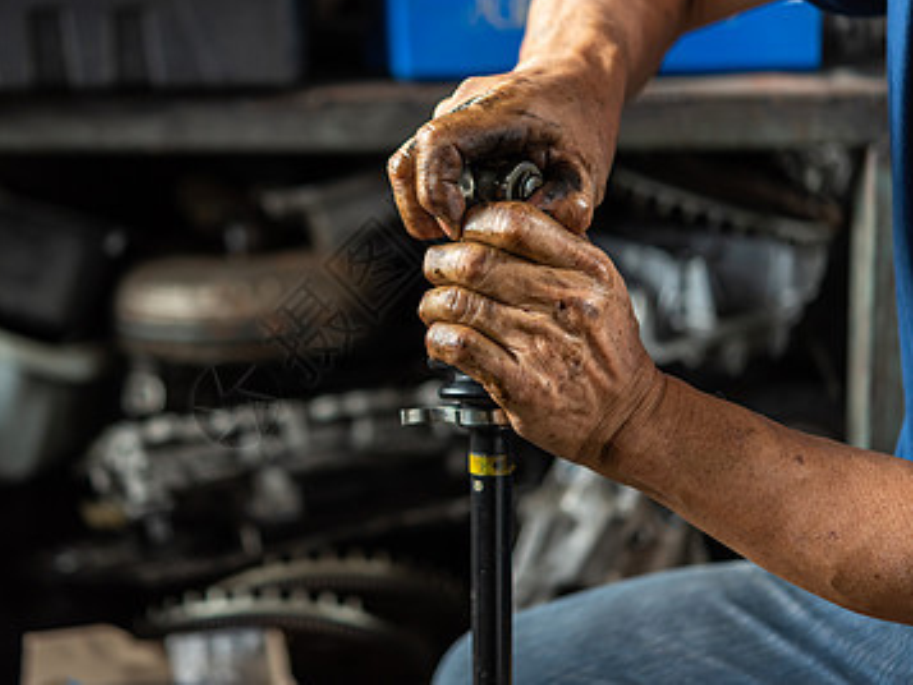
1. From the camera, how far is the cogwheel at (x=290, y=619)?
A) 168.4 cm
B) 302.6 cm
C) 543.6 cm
A) 168.4 cm
